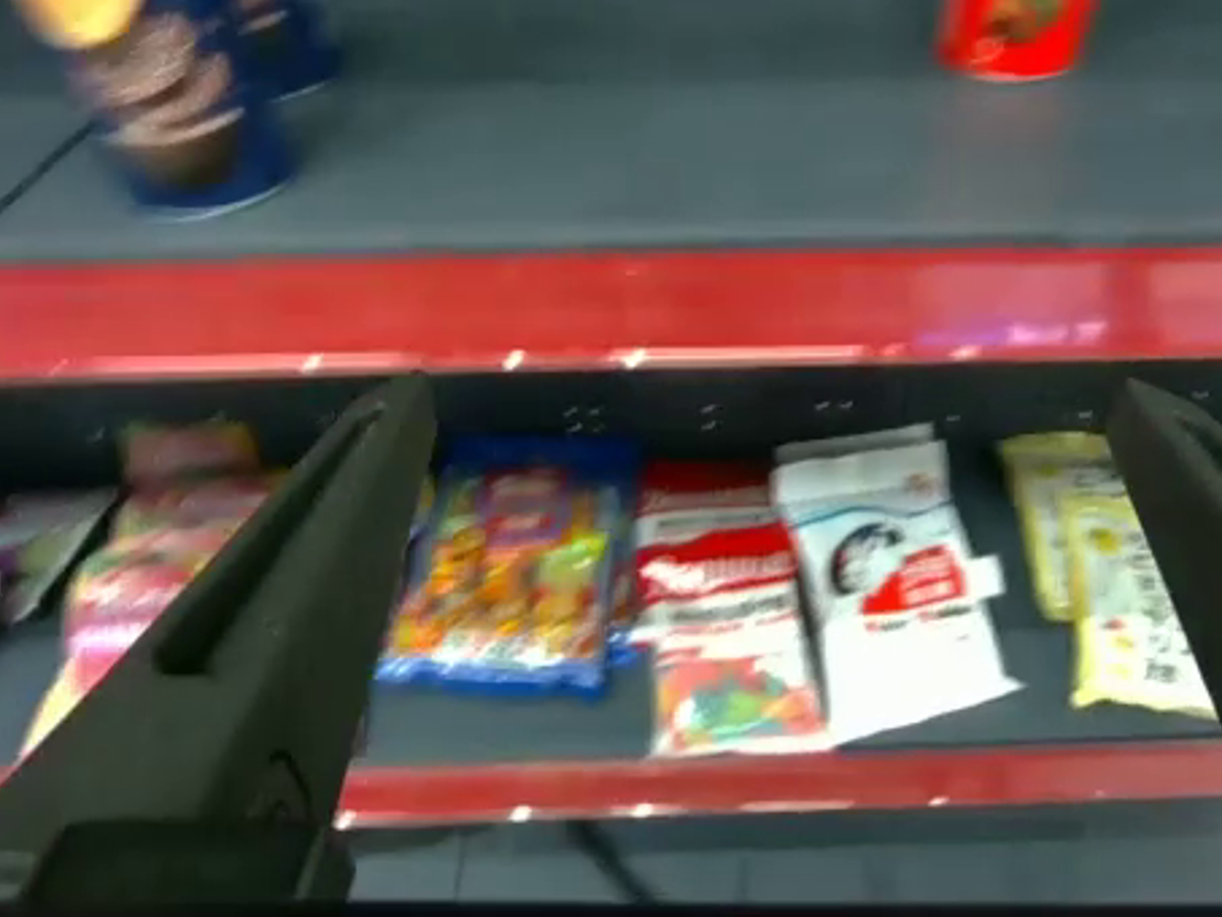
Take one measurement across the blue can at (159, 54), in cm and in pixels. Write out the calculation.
Actual size: about 6.2 cm
Opposite edges: (81, 99), (233, 12)
Size in pixels = sqrt((233 - 81)^2 + (99 - 12)^2) = 175 px
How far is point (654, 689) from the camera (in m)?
0.636
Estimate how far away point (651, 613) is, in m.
0.651
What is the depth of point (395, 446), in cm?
11.4
